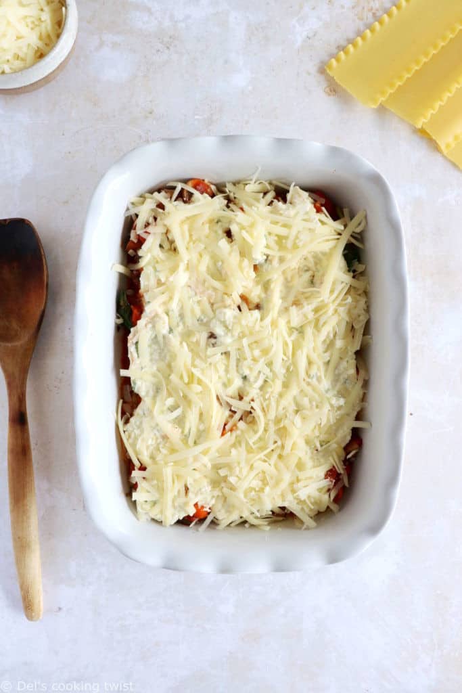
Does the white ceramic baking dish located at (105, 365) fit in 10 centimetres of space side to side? nope
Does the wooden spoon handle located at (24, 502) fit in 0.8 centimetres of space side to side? nope
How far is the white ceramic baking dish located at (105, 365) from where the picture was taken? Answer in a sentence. The white ceramic baking dish located at (105, 365) appears at a camera distance of 75.6 centimetres.
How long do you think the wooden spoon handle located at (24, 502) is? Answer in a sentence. The true length of the wooden spoon handle located at (24, 502), not its pixel size, is 19.3 centimetres.
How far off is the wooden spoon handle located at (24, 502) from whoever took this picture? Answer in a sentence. The wooden spoon handle located at (24, 502) sits 80.7 centimetres from the camera.
